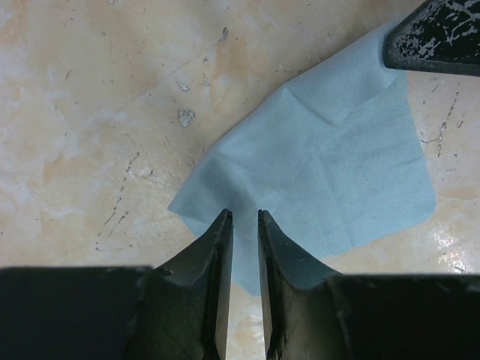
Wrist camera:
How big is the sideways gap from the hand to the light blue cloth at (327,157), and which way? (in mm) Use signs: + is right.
+42
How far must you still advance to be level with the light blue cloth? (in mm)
26
